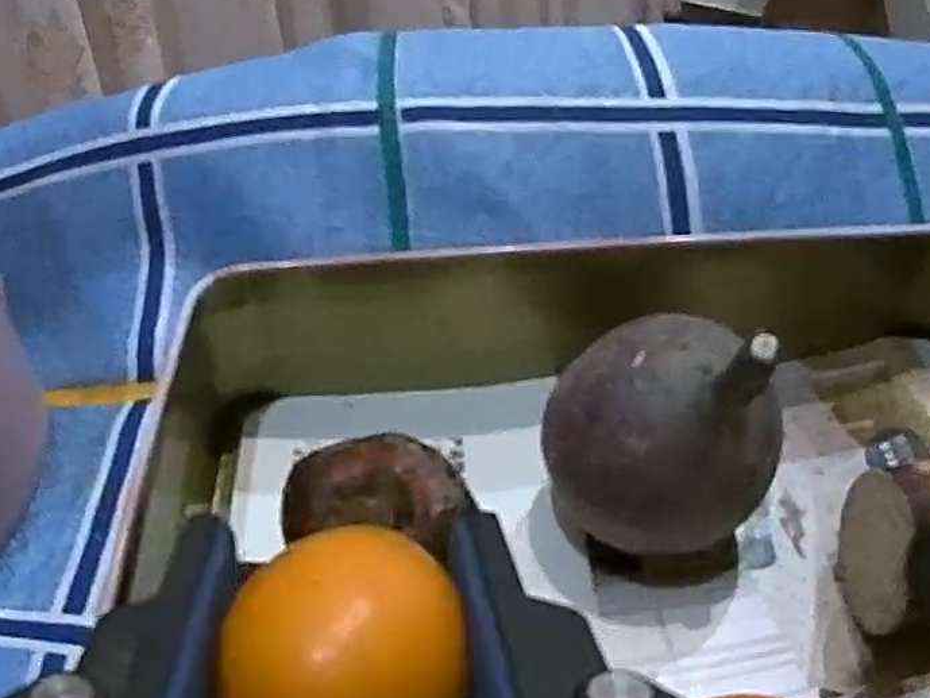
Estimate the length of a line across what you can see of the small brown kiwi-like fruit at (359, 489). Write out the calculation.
True size ≈ 3.7 cm
Opposite edges: (286, 479), (468, 504)
Apparent size = √((468 − 286)² + (504 − 479)²) = 184 px
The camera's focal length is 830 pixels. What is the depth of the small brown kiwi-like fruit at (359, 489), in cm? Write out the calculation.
Distance from the camera = focal length × true size ÷ apparent size = 830 × 3.7 ÷ 184 = 16.7 cm
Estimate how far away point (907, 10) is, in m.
1.838
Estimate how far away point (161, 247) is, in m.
0.247
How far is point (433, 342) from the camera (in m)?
0.201
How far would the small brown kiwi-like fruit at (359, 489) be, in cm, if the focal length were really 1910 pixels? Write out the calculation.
Distance from the camera = focal length × true size ÷ apparent size = 1910 × 3.7 ÷ 184 = 38.4 cm
